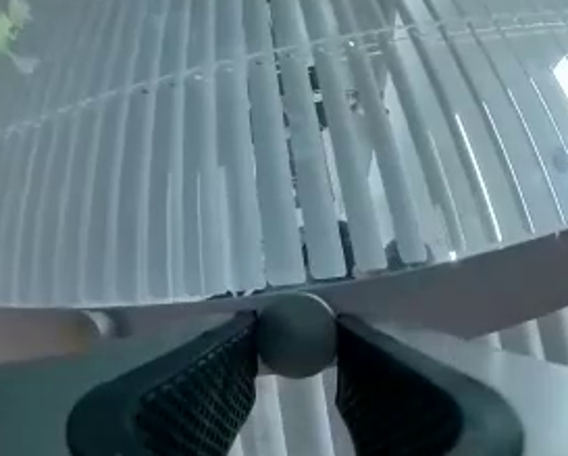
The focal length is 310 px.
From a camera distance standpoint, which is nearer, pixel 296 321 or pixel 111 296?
pixel 296 321

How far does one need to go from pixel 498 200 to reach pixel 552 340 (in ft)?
0.229

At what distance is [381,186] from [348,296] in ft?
0.188

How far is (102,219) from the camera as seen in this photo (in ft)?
0.563

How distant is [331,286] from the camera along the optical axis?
13.4 cm

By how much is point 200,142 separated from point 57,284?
11.9cm

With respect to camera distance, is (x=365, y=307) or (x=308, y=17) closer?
(x=365, y=307)

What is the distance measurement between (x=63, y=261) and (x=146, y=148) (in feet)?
0.277

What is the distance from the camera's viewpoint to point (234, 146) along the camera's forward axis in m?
0.170

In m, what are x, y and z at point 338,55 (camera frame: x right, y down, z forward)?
(0.035, -0.109, 0.178)

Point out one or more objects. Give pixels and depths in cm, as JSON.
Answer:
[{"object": "round knob", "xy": [294, 334], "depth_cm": 11.7}]

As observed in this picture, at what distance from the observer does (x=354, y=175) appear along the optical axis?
0.155 metres

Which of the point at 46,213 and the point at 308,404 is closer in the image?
the point at 308,404

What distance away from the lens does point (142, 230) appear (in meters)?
0.166

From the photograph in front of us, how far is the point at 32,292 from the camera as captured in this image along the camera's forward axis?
0.166m

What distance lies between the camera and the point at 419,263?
13.6 cm

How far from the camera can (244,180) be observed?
0.164 meters

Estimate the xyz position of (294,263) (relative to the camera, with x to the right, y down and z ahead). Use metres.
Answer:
(0.005, 0.016, 0.146)
